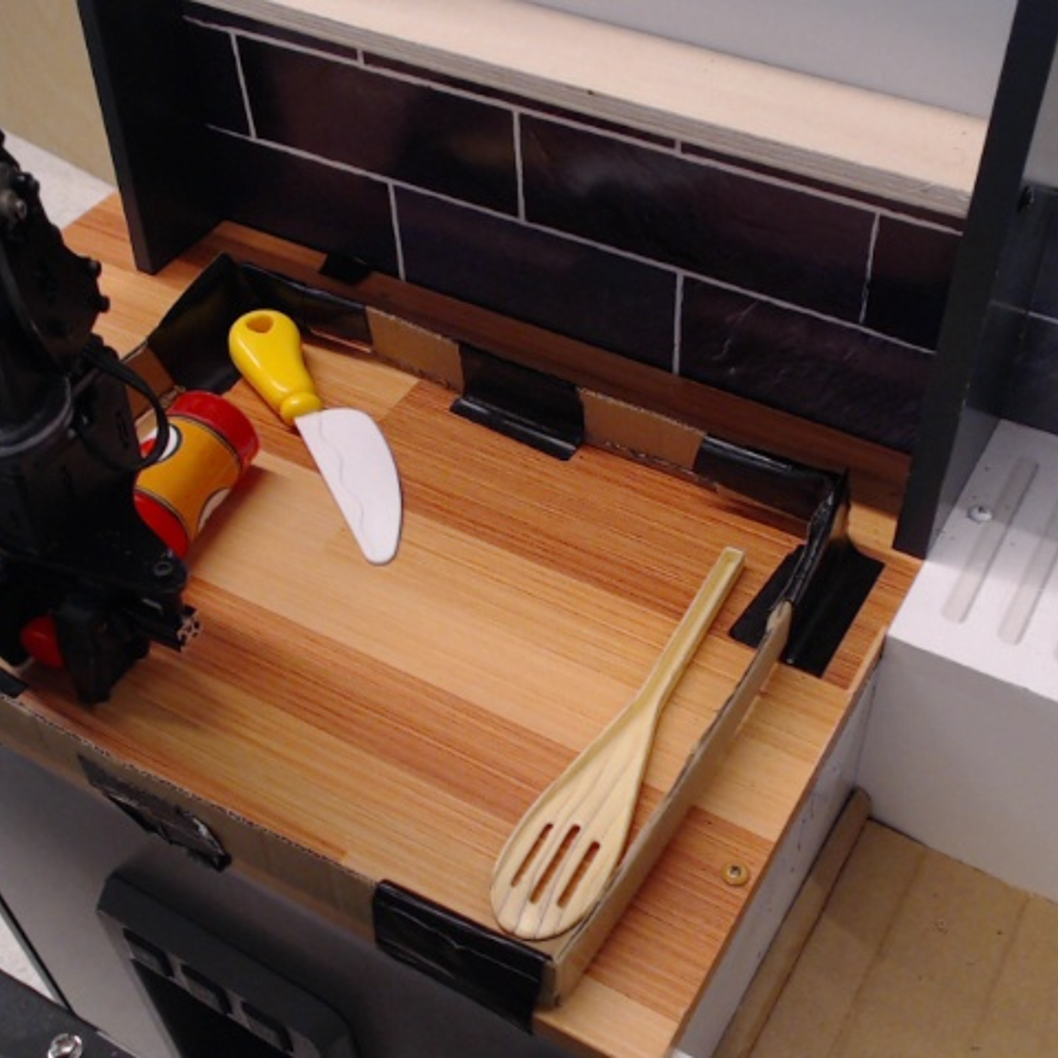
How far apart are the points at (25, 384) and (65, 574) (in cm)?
7.7
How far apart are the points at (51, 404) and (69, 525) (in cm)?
4.2
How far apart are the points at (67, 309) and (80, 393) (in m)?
0.030
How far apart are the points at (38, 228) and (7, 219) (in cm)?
1.7
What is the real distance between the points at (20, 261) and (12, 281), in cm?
0.6
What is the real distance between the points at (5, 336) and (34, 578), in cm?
10.0
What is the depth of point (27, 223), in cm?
31.0
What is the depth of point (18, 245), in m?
0.306
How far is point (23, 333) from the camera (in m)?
0.332
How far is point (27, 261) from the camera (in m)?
0.312
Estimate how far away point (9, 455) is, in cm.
34.0
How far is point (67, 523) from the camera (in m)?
0.377
